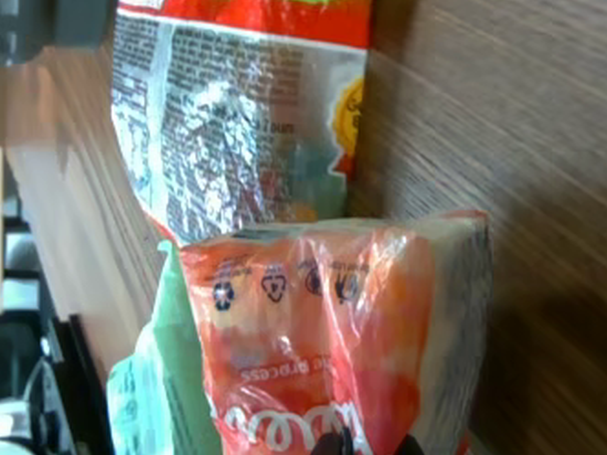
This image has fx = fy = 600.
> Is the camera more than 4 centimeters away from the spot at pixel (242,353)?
yes
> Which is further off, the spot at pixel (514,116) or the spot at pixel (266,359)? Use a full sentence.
Depth comparison of the spot at pixel (514,116) and the spot at pixel (266,359): the farther is the spot at pixel (514,116).
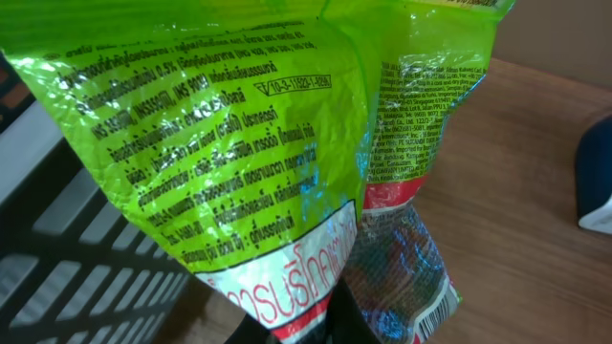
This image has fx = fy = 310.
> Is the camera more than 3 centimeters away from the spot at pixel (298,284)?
yes
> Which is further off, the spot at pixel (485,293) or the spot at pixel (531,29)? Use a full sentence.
Depth comparison of the spot at pixel (485,293) and the spot at pixel (531,29): the farther is the spot at pixel (531,29).
